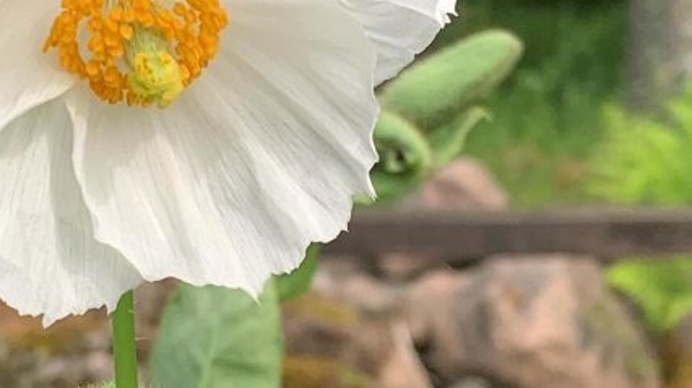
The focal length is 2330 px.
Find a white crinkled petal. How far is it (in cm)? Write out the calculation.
Pixel: (239, 151)
Edges: (112, 245), (369, 47)
Apparent size = √((369 - 112)² + (245 - 47)²) = 324 px
True size ≈ 5.4 cm
Depth = focal length × true size / apparent size = 2330 × 5.4 / 324 = 38.8 cm
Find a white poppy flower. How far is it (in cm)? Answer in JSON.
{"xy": [166, 72], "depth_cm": 38.2}
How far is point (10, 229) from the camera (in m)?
0.377
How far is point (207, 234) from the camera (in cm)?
38.2
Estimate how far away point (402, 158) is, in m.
0.491
